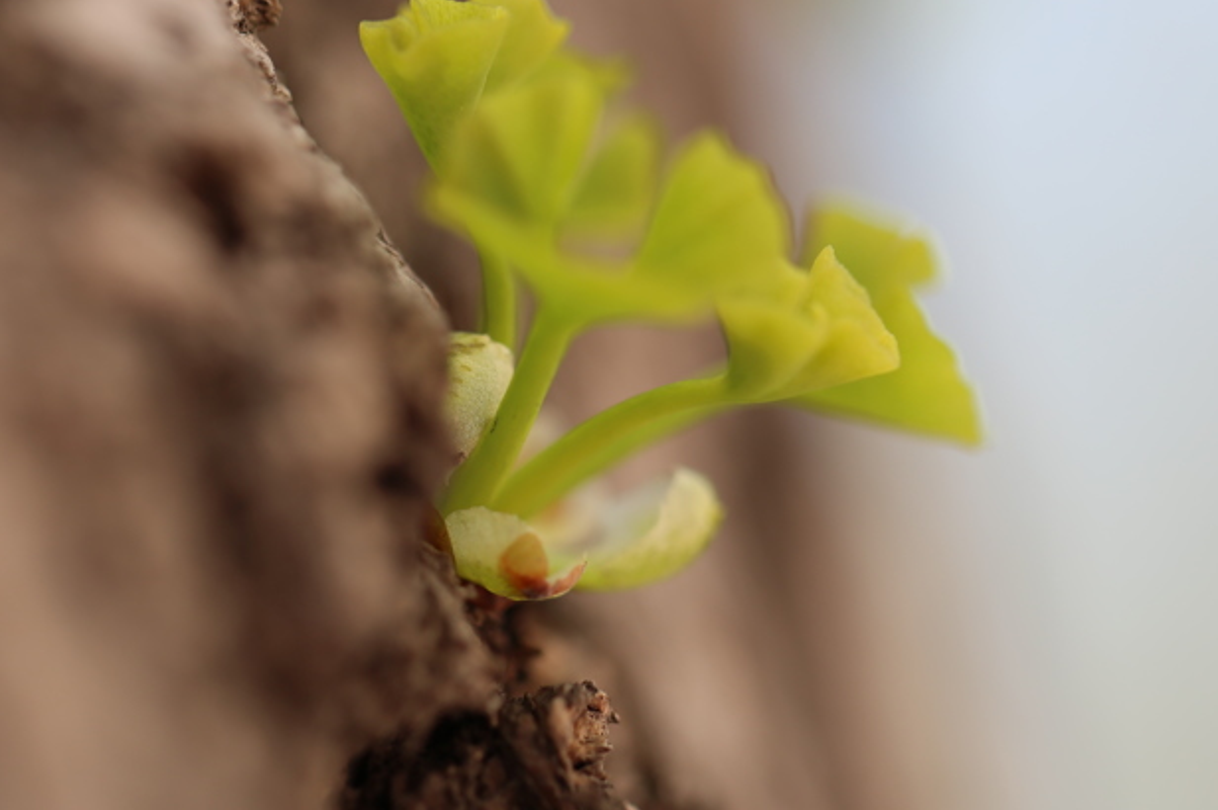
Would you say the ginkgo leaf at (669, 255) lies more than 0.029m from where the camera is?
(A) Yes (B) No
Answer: A
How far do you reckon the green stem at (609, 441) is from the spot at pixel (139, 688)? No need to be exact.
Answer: 0.02m
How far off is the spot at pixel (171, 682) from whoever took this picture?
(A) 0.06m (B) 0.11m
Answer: A
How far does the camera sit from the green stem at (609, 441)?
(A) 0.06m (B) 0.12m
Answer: A
